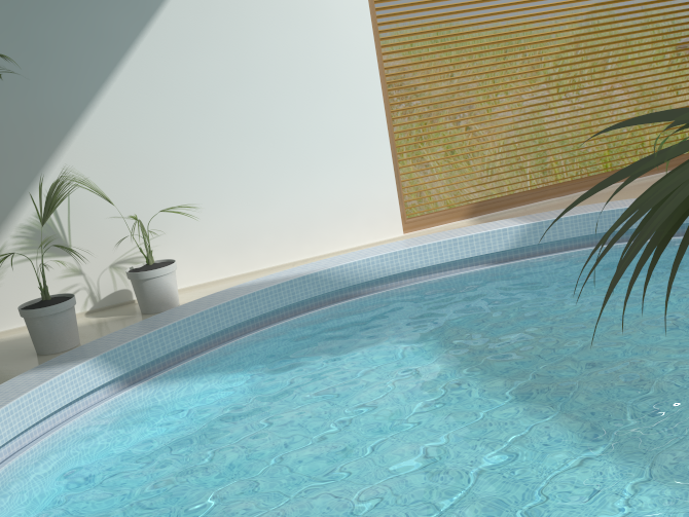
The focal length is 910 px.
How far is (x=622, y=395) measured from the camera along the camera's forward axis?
4.98m

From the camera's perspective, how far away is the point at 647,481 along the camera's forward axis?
158 inches

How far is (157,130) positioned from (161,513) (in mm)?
4131

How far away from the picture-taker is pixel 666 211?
1037mm

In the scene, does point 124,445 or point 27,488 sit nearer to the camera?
point 27,488

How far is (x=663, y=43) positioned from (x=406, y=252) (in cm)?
870

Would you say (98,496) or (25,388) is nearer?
(98,496)

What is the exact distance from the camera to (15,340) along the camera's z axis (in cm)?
736

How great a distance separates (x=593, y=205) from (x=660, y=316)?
2.46 m

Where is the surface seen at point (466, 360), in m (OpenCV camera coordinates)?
(0.80, 0.67, 5.93)

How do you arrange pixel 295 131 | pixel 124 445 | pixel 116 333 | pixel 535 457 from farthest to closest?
pixel 295 131 → pixel 116 333 → pixel 124 445 → pixel 535 457

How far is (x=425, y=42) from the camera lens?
15.9 metres

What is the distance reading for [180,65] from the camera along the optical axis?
25.7 feet

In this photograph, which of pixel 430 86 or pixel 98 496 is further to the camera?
pixel 430 86

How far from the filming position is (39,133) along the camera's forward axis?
24.7 ft

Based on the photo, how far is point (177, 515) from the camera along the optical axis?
447cm

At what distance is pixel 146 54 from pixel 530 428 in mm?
4733

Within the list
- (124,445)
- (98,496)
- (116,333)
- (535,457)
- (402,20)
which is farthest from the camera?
(402,20)

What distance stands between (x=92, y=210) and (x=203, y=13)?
6.26ft

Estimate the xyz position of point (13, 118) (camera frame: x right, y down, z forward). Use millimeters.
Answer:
(-2651, -1120, 7443)

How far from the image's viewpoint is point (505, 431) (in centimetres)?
478

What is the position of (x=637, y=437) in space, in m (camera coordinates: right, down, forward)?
(1.45, 0.89, 4.45)

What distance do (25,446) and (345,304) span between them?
116 inches
